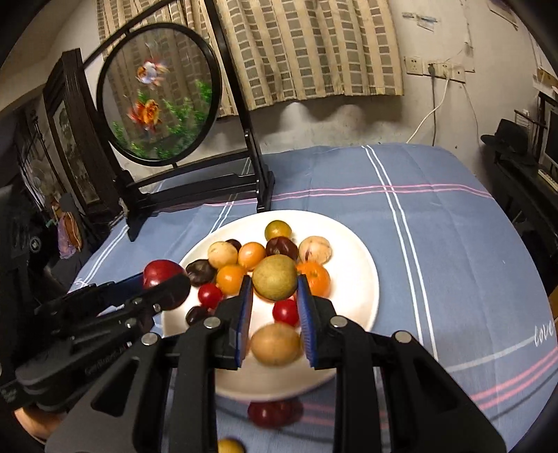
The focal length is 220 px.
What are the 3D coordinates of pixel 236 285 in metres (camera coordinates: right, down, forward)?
(-0.045, 0.067, 0.238)

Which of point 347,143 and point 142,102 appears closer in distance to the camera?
point 142,102

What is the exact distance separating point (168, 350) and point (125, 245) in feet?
1.555

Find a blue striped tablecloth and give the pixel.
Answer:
[436,227]

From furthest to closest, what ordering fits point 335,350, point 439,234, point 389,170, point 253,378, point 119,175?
point 119,175
point 389,170
point 439,234
point 253,378
point 335,350

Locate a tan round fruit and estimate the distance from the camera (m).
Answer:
(274, 278), 0.110 m

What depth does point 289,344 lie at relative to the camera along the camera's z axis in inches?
6.52

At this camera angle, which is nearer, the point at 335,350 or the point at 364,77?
the point at 335,350

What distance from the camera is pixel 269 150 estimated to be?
1033 millimetres

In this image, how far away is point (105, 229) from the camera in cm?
132.2

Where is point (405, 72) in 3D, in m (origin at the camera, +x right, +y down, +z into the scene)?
(0.561, -0.671, 0.616)

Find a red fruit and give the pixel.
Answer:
[274,413]

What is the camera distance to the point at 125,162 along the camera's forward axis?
1214 millimetres

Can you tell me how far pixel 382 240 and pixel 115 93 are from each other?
0.545 m

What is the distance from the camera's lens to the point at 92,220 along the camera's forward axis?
1361mm

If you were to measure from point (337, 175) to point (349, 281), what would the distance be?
0.234 meters

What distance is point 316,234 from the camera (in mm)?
283

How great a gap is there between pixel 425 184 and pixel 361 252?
0.208 metres

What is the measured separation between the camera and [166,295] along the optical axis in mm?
121

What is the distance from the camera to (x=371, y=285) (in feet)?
0.639
